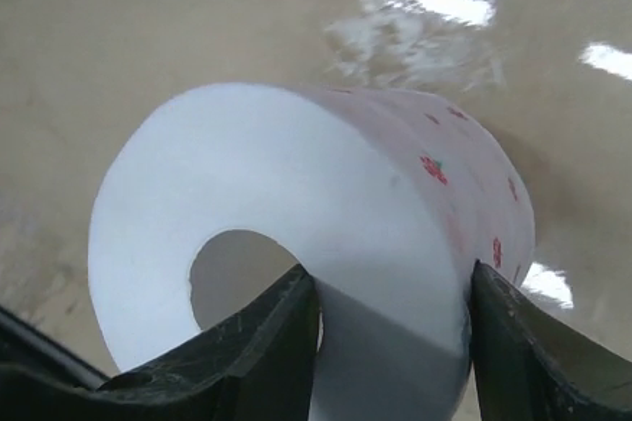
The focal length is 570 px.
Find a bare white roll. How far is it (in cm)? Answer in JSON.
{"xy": [306, 169], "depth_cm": 12.9}
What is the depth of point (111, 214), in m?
0.150
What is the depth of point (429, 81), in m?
0.285
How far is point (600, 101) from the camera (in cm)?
25.9
